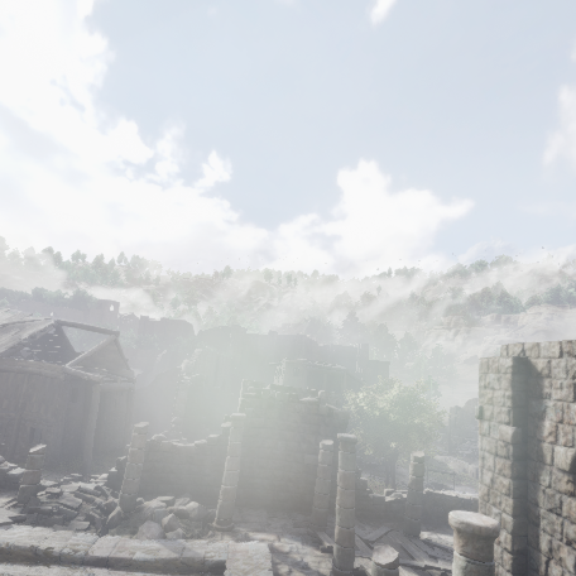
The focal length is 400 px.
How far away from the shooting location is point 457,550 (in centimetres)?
508

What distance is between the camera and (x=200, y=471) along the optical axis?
55.1ft

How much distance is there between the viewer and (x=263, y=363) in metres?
59.7

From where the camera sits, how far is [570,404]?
7363 mm

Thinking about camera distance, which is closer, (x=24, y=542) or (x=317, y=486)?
(x=24, y=542)

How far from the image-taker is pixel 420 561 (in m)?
12.4

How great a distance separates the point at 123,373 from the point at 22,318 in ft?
26.1

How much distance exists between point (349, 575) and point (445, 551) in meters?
5.05

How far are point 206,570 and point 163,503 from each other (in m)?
3.74

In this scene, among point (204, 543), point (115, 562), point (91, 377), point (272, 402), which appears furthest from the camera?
point (91, 377)

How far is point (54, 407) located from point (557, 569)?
2518 centimetres

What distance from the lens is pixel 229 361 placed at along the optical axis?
183 ft

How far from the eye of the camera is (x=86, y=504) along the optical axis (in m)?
14.1

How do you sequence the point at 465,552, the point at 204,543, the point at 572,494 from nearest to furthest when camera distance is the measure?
1. the point at 465,552
2. the point at 572,494
3. the point at 204,543

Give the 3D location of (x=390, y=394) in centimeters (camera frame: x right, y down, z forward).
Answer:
(741, 782, 2851)

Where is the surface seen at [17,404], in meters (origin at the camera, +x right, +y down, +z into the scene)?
(-16.12, 7.12, 24.11)

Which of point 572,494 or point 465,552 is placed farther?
point 572,494

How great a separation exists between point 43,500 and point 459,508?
16721 millimetres

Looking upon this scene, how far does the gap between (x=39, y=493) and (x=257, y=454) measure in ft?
26.6

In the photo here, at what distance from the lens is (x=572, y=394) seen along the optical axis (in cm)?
734

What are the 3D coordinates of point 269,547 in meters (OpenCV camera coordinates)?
(-0.59, 8.54, 12.81)

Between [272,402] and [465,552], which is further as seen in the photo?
[272,402]

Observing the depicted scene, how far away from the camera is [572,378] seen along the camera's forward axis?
7397mm
